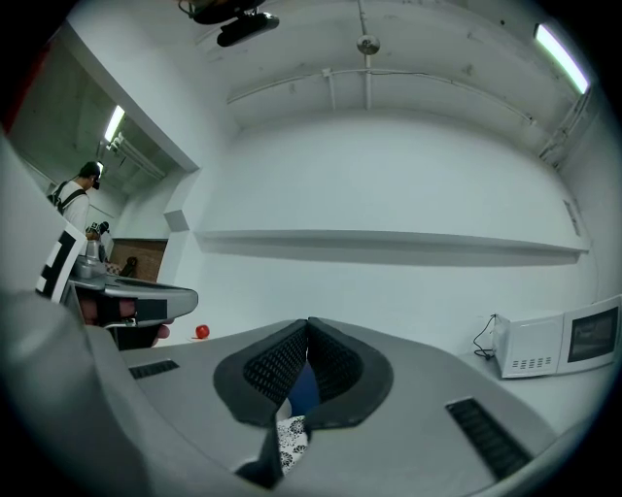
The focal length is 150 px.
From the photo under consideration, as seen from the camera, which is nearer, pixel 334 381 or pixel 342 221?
pixel 334 381

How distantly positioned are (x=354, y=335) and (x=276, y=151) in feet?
4.853

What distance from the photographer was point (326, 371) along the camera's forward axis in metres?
0.080

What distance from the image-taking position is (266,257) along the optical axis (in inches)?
39.68

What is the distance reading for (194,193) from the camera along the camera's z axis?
1.128m

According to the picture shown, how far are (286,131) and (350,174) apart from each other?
972 mm

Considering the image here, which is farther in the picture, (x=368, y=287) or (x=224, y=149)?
(x=224, y=149)

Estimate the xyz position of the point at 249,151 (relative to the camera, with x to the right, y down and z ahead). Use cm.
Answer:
(-64.2, -98.7, 130.5)

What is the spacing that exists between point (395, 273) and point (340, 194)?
1.926 feet

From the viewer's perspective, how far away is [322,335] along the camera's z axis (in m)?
0.087

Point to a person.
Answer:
(77,194)

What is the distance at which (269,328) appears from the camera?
0.293 feet

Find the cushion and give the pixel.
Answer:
[290, 438]

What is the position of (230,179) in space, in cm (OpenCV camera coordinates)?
(-75.3, -63.5, 120.6)

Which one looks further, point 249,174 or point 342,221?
point 249,174

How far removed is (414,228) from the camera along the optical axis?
2.330 ft

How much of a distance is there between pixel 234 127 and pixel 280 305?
2.233m

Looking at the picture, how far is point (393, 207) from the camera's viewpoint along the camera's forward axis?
774 millimetres

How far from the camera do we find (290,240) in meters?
1.014
